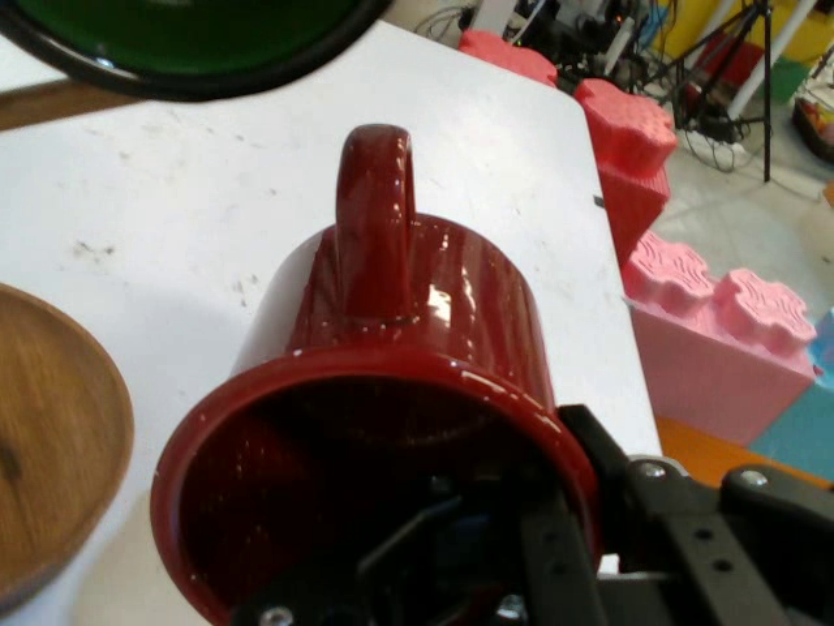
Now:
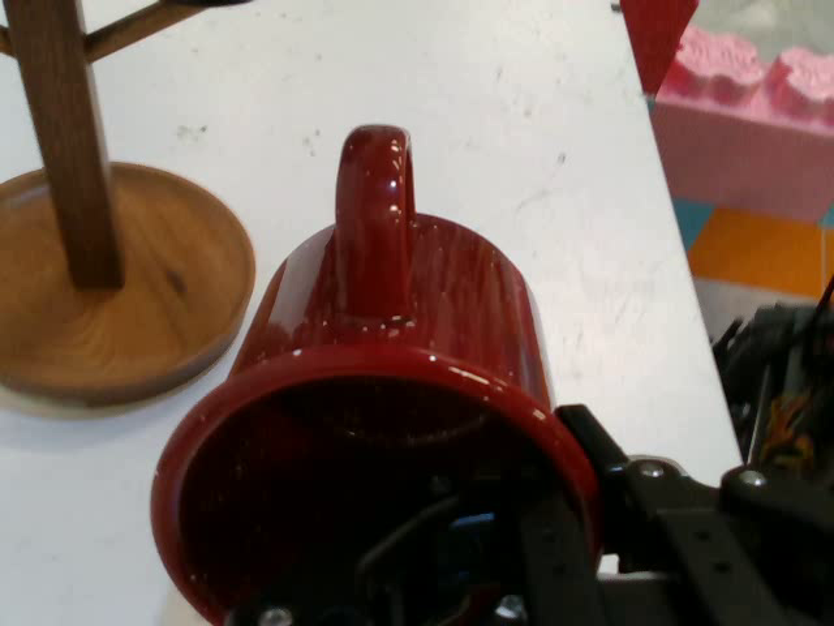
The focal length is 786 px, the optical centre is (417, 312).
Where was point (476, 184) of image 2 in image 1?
hidden
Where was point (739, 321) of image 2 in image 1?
hidden
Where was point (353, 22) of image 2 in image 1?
[318, 161]
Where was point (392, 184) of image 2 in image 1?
moved
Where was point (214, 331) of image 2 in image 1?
[47, 549]
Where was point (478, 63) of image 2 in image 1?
hidden
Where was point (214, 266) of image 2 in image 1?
[73, 444]
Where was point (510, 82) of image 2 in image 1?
hidden
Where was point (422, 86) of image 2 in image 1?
hidden
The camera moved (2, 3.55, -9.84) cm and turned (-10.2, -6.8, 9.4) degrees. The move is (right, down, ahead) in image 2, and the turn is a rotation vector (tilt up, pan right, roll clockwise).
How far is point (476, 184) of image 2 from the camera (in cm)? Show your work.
Same point in image 1: hidden, so can't triangulate
Depth by eye ≈ 49.6 cm
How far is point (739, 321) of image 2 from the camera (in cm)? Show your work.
Same point in image 1: hidden, so can't triangulate
Depth by eye ≈ 83.7 cm
